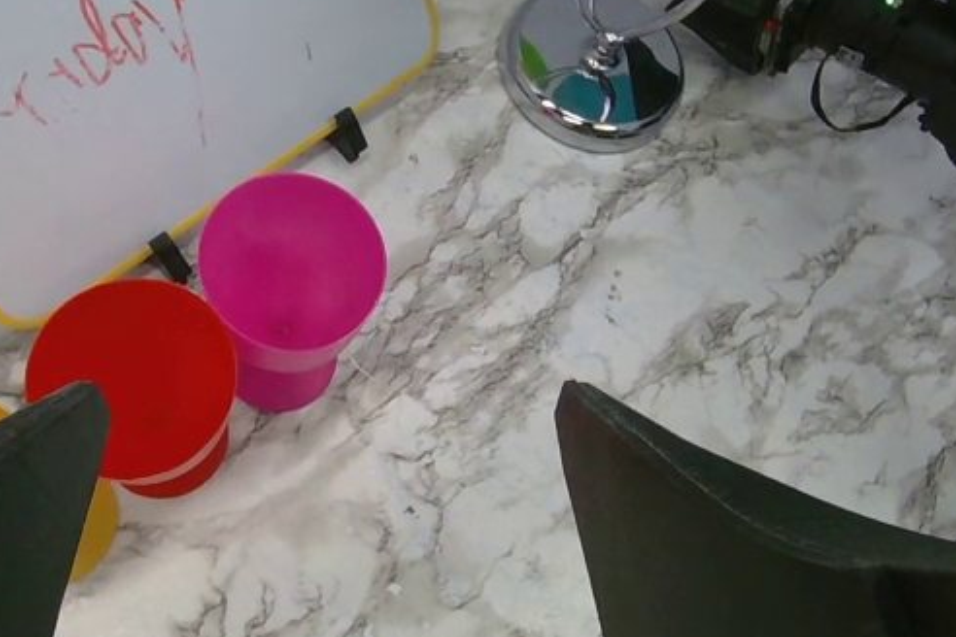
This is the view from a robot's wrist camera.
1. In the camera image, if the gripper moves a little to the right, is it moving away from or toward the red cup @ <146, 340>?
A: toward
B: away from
B
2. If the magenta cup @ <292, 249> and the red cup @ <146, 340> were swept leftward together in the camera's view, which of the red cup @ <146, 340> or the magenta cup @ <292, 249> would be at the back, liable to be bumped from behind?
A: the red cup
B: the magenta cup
B
